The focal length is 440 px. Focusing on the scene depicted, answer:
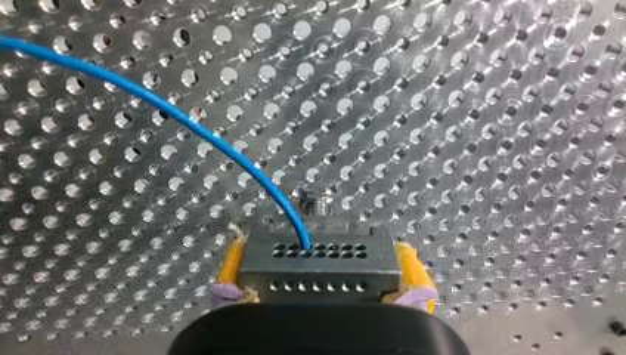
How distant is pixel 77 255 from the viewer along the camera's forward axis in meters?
0.275

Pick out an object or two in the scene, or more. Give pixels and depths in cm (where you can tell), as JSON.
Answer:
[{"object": "table", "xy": [479, 111], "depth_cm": 23.9}, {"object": "grey connector", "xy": [318, 274]}, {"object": "blue cable", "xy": [183, 117]}]

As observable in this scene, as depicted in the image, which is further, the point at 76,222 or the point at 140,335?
the point at 140,335

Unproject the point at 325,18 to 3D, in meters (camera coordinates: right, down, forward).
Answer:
(0.005, -0.083, 0.216)

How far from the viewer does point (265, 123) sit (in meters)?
0.239

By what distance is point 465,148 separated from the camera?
248mm

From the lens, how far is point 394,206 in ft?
0.864

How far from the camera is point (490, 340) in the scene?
31.3 cm

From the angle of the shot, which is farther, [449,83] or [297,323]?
[449,83]

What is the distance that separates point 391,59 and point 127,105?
0.456 ft

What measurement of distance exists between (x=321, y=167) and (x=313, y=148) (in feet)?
0.041

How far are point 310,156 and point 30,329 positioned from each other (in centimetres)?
22.6

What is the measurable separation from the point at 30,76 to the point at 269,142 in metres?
0.125

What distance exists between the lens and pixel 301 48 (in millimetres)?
222

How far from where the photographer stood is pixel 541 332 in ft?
1.017

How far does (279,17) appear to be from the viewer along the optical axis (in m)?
0.216

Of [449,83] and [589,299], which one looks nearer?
[449,83]

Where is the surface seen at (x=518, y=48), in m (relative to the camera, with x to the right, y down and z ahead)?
(0.102, -0.071, 0.224)
